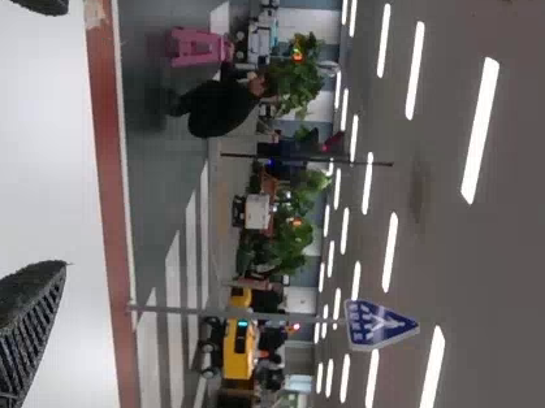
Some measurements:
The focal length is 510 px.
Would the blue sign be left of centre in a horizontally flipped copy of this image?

yes

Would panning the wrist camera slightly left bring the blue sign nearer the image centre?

no

